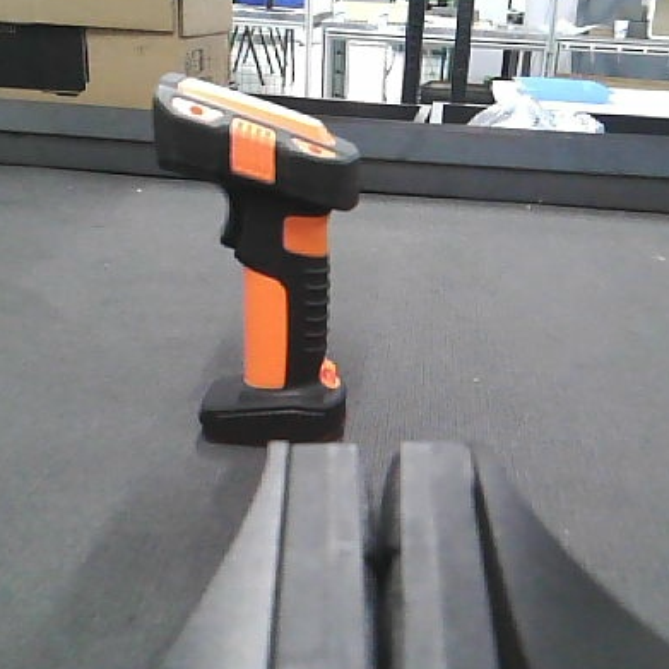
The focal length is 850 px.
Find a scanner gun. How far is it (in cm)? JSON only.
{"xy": [267, 271], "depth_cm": 41.8}
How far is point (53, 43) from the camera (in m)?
0.98
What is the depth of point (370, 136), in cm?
95.5
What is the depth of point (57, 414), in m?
0.47
